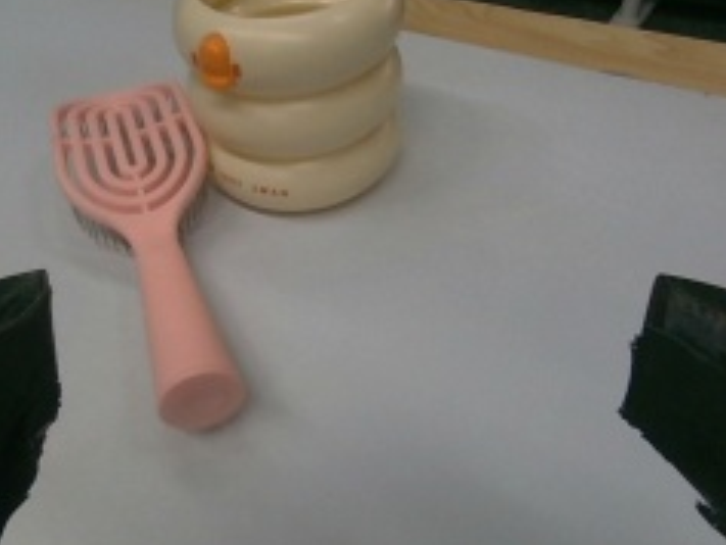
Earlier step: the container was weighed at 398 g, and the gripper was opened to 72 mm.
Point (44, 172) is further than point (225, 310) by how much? Point (44, 172) sits 71 mm further back.
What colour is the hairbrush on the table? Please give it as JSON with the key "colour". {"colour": "pink"}
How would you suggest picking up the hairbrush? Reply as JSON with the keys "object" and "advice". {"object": "hairbrush", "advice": "Grip it around the handle and keep clear of the bristles."}
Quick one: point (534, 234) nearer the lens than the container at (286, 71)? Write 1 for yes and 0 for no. 0
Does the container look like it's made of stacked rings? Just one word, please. Yes
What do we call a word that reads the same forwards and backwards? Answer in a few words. A palindrome
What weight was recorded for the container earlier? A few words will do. 398 g
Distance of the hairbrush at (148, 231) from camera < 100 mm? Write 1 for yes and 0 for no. 0
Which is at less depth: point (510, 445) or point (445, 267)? Point (510, 445) is the nearer one.
